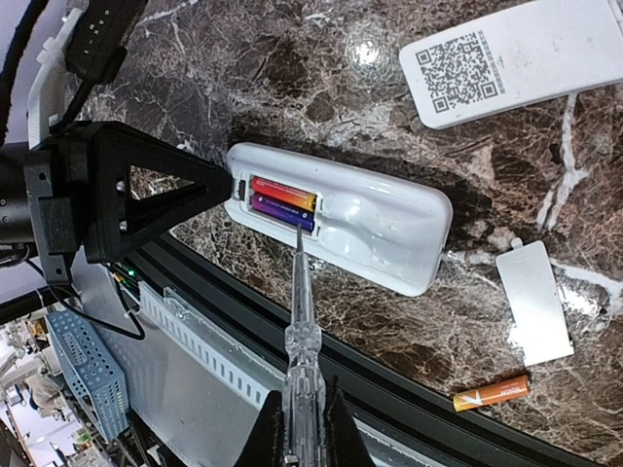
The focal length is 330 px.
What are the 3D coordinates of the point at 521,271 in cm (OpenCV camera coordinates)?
(9.6, 1.7, 12.4)

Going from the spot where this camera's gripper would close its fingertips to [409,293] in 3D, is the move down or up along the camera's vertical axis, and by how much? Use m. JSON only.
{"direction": "up", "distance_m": 0.026}

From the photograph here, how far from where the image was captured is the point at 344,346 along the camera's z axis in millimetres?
199

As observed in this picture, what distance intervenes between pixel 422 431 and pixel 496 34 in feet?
0.71

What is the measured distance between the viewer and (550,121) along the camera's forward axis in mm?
104

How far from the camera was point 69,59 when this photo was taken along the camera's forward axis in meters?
0.11

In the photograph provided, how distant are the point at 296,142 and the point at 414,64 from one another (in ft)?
0.27

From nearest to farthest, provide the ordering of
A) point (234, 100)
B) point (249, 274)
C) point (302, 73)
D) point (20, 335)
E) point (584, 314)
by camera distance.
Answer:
point (584, 314)
point (302, 73)
point (234, 100)
point (249, 274)
point (20, 335)

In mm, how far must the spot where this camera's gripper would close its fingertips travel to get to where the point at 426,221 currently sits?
83

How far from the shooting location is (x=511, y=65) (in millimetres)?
91

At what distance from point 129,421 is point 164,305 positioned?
1.591 ft

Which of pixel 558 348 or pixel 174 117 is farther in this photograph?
pixel 174 117

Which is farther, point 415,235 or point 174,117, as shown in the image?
point 174,117

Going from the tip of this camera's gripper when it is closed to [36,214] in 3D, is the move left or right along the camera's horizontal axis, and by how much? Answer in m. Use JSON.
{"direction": "left", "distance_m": 0.113}

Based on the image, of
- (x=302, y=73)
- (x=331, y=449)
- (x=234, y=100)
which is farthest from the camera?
(x=234, y=100)

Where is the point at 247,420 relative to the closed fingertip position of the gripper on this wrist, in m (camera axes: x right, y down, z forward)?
(-0.055, 0.134, 0.201)

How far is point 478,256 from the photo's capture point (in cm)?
13.8

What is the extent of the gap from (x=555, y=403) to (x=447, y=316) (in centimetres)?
8.3

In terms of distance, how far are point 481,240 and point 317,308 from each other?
0.11 meters

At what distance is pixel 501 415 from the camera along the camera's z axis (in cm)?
14.6

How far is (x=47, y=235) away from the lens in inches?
4.54

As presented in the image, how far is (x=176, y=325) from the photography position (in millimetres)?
315

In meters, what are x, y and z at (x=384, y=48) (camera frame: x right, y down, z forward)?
(0.038, -0.086, 0.135)

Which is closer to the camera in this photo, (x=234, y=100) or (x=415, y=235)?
(x=415, y=235)

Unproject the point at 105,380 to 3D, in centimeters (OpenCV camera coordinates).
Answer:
(-34.7, 25.9, 48.0)

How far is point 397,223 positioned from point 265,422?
0.10 m

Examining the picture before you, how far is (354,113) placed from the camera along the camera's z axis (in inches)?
6.07
